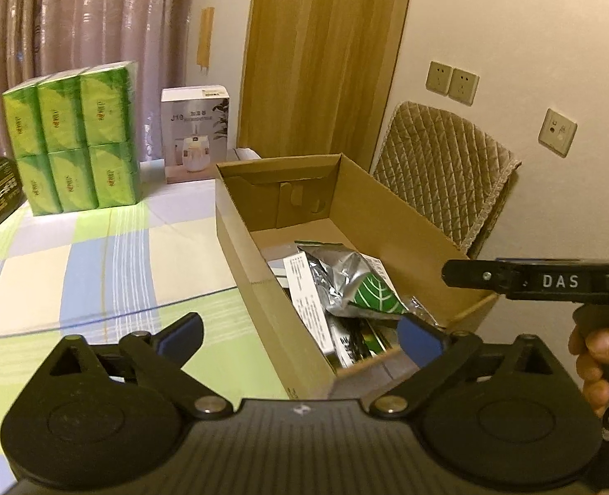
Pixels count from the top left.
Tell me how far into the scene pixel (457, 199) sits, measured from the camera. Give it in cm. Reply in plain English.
It's about 71.2 centimeters away.
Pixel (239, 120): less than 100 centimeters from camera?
Yes
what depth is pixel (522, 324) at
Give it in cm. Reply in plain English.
67.3 centimeters, roughly.
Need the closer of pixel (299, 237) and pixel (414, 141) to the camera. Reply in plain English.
The closer one is pixel (299, 237).
